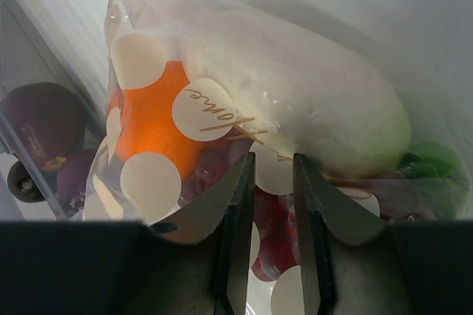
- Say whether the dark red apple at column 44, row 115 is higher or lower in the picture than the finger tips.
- In the picture, the dark red apple at column 44, row 115 appears higher than the finger tips.
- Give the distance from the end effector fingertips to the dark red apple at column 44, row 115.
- Right now, the dark red apple at column 44, row 115 is 293 millimetres from the gripper tips.
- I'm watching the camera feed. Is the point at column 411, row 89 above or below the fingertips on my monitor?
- In the image, the point at column 411, row 89 is above the fingertips.
